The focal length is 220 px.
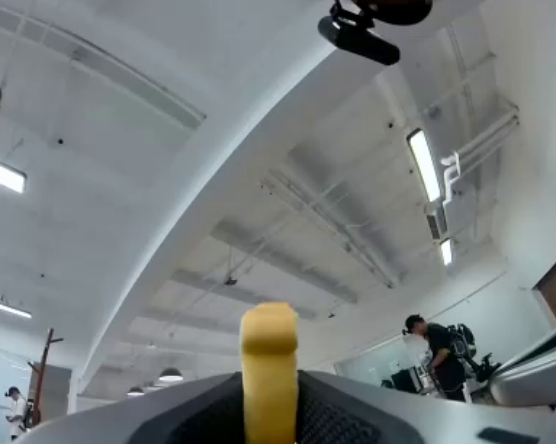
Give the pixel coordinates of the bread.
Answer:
(267, 408)

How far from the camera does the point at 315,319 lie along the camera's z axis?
21.725 ft

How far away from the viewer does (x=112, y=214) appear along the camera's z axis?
2.672 m

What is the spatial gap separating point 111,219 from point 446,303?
728.0 cm

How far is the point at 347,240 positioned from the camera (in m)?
3.649

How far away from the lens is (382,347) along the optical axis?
5335mm

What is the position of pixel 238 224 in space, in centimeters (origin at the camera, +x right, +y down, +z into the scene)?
(-59.9, 2.5, 334.4)

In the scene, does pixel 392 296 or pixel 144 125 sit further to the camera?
pixel 392 296

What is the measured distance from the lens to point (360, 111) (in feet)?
7.833

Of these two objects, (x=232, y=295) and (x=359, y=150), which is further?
(x=232, y=295)

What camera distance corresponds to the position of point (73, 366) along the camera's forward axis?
3.012m

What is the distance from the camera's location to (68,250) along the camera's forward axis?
2.764 metres

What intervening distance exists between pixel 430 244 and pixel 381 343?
2.982 meters

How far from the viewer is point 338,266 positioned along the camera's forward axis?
4734 mm

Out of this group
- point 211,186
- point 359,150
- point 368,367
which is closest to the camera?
point 211,186

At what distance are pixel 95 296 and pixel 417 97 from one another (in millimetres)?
6153

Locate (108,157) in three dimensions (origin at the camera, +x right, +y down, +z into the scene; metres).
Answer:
(-1.961, -0.844, 2.204)

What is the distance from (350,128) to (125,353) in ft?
24.076
